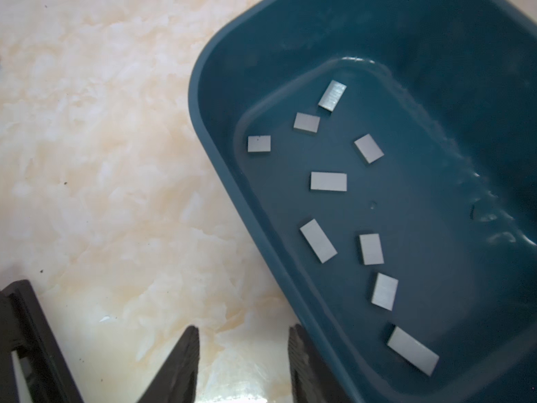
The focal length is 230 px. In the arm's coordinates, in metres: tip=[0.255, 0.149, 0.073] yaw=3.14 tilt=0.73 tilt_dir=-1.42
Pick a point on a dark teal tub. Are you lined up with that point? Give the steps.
Dark teal tub: at (457, 78)
Where the gripper would land, going straight down: (252, 310)
Error right in the picture ≈ 0.134 m
Error up in the picture ≈ 0.131 m
Picture right, in the arm's axes = (cos(yaw), sin(yaw)) = (cos(3.14), sin(3.14)) = (-1.000, 0.002)
Picture up, in the arm's axes = (-sin(yaw), cos(yaw)) = (-0.002, -1.000)
Move = error right × picture right + error up × picture up = 0.134 × (-1.000, 0.002) + 0.131 × (-0.002, -1.000) = (-0.134, -0.131) m
Target = tip + move = (0.255, 0.149) + (-0.134, -0.131) = (0.121, 0.018) m
Distance to move = √((-0.134)² + (-0.131)²) = 0.187 m
Lined up (within 0.02 m)? 0.187 ≥ 0.02, so no
